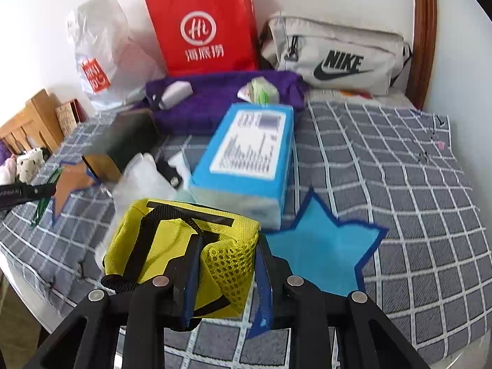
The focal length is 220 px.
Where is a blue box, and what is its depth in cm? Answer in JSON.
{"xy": [240, 175], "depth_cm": 20.0}
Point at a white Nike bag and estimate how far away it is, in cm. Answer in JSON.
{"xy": [332, 56], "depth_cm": 35.6}
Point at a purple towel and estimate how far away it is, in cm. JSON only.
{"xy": [209, 108], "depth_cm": 40.5}
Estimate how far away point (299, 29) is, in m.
0.352
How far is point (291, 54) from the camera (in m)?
0.396
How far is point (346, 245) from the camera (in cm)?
18.5
